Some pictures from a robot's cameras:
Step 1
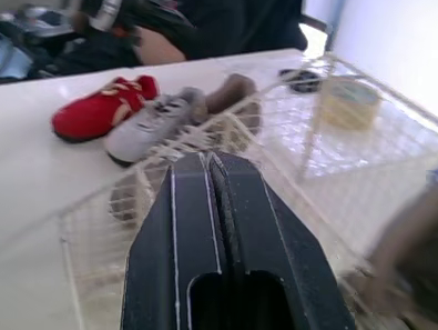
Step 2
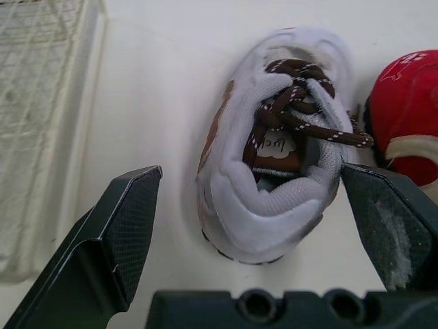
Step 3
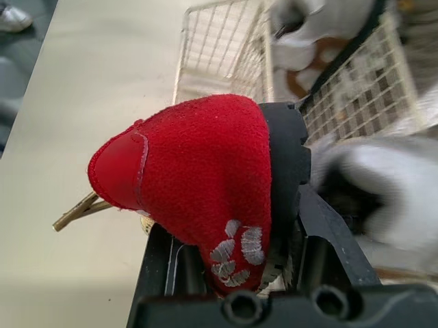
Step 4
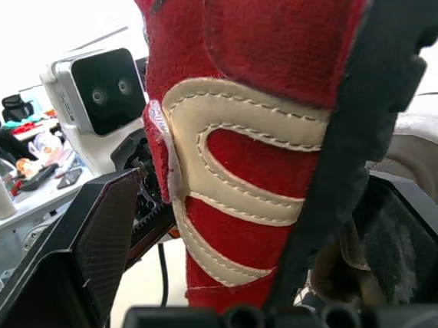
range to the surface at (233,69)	0.063 meters
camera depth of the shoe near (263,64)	0.060 meters
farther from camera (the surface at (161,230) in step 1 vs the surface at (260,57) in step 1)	The surface at (260,57) in step 1
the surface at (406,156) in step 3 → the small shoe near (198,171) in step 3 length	0.066 meters
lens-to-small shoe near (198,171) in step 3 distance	0.057 meters
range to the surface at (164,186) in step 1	0.079 meters
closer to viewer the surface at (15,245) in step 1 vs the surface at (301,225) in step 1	The surface at (301,225) in step 1
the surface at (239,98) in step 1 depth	0.572 meters
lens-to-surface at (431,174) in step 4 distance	0.136 meters
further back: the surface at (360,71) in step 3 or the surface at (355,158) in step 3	The surface at (360,71) in step 3
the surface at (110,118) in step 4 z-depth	0.170 meters
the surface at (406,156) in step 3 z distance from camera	0.080 meters
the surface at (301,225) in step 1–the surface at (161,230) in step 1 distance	0.024 meters
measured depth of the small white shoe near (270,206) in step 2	0.093 meters
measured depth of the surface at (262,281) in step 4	0.090 meters
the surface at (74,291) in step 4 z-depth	0.062 meters
